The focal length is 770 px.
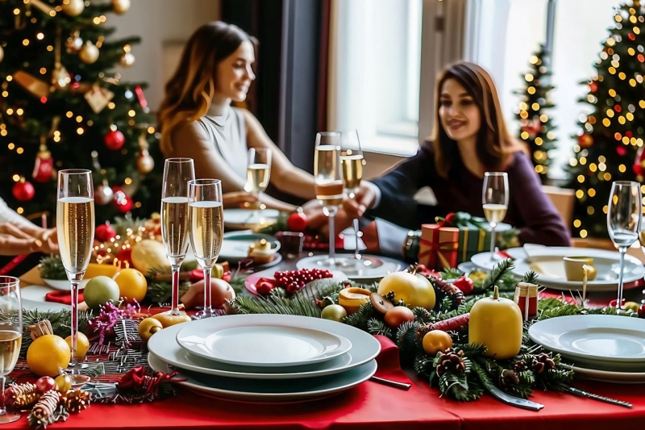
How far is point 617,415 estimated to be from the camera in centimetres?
93

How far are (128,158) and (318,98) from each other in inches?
41.7

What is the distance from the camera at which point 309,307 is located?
1.24 m

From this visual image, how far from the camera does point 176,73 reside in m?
2.50

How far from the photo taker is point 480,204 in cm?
270

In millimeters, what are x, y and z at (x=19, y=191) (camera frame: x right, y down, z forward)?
(-1447, -112, 3686)

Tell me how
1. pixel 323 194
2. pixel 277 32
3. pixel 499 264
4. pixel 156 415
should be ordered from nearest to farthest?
pixel 156 415
pixel 499 264
pixel 323 194
pixel 277 32

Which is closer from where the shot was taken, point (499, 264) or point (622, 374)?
point (622, 374)

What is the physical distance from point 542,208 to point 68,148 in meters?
2.51

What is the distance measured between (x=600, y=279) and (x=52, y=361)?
105 cm

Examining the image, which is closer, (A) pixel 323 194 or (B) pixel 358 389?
(B) pixel 358 389

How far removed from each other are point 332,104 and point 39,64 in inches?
59.3

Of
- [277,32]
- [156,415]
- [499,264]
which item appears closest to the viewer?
[156,415]

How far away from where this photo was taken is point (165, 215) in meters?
1.17

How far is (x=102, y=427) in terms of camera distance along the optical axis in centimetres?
87

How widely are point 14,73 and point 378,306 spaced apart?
321cm

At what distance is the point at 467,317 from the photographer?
1.12 metres

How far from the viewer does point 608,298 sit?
145 cm

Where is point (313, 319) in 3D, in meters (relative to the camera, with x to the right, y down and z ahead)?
(-0.01, 0.15, 1.13)

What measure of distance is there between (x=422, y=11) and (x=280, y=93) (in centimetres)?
84

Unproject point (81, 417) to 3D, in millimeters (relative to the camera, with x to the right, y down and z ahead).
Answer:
(-281, 237, 902)

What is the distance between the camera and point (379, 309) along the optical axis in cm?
117

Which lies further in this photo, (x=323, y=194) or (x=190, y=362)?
(x=323, y=194)
